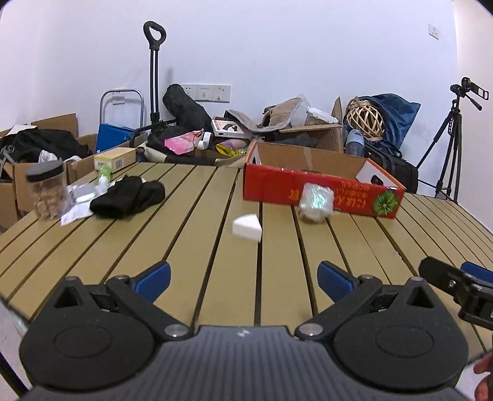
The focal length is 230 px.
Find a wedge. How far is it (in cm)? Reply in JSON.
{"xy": [247, 230], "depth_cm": 32.9}
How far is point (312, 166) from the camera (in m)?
0.624
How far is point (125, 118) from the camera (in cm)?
111.7
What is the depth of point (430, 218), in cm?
44.3
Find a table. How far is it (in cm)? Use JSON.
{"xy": [216, 247], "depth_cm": 32.1}
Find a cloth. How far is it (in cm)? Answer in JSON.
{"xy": [129, 197], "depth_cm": 35.4}
